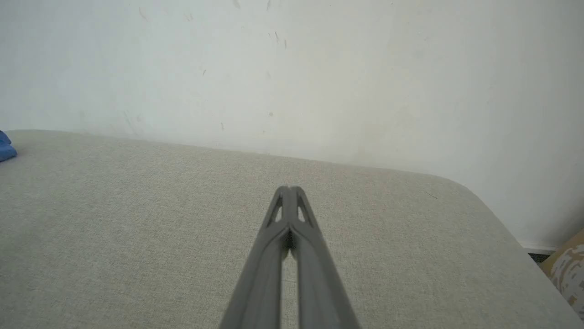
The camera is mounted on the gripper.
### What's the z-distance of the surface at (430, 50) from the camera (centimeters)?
42.0 cm

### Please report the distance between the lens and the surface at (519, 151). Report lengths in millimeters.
502 mm

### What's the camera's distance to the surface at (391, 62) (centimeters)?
44.1 cm

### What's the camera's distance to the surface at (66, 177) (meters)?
0.329 m

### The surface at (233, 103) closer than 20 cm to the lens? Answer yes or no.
no

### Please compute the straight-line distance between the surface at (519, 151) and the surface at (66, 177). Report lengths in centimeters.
89.1 cm

